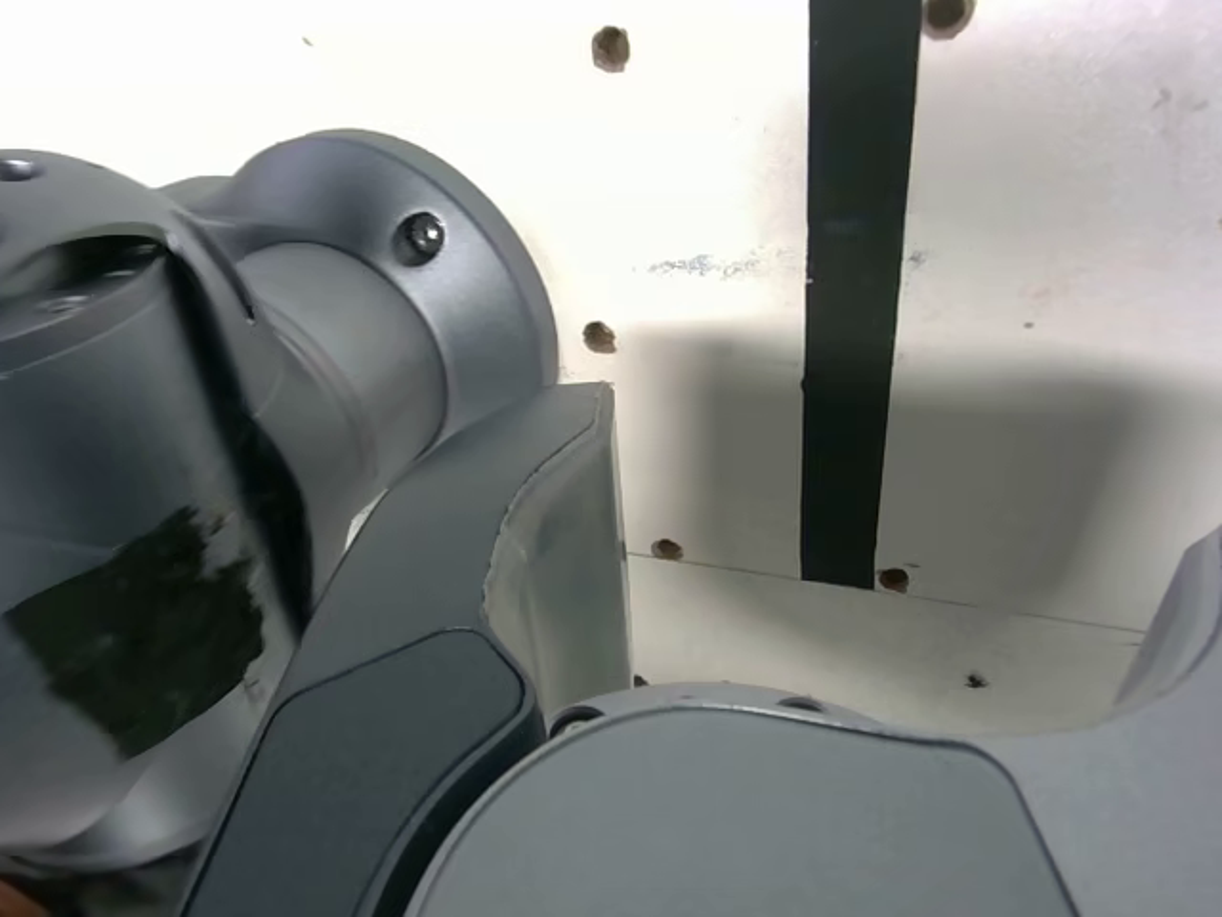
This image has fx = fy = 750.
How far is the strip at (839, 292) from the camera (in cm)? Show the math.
Physical size ~ 2.0 cm
Endpoints: (806, 292), (898, 294)
Size in the image = sqrt((898 - 806)**2 + (294 - 292)**2) = 92 px
Depth = focal length * physical size / size in the image = 750 * 2.0 / 92 = 16.3 cm
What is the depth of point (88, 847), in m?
0.14
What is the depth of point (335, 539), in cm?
15.9
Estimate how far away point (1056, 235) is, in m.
0.15
